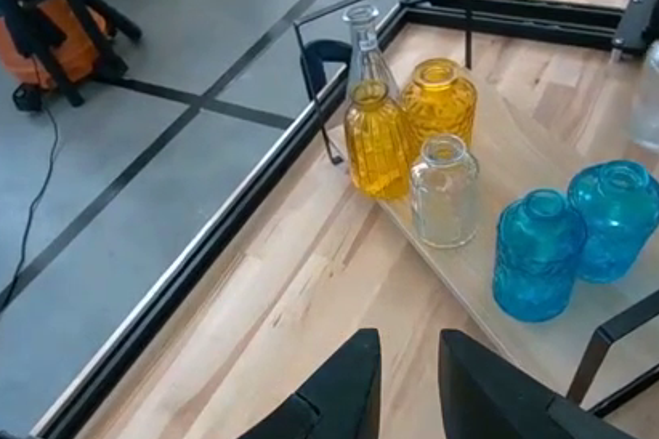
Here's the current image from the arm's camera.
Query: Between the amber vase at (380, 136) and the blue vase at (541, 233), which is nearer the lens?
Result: blue vase
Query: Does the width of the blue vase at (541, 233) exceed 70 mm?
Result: no
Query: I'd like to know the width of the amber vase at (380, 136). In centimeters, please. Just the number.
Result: 6.2
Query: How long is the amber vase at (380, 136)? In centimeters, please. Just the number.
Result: 11.4
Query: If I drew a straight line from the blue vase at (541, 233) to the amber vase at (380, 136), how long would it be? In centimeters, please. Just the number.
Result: 18.8
